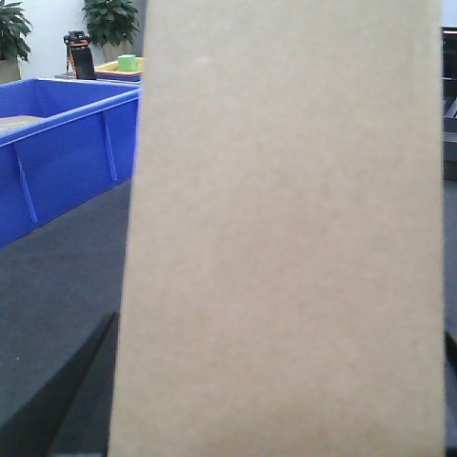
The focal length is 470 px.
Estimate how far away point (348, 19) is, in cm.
7.7
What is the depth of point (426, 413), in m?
0.071
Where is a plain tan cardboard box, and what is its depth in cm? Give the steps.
Location: (283, 314)
Endpoints: (130, 228), (440, 228)
Span in pixels = 440 - 130 = 310 px
True span: about 5.0 cm
Distance = focal length * true span / span in pixels = 470 * 5.0 / 310 = 7.6 cm
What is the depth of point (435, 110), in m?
0.075
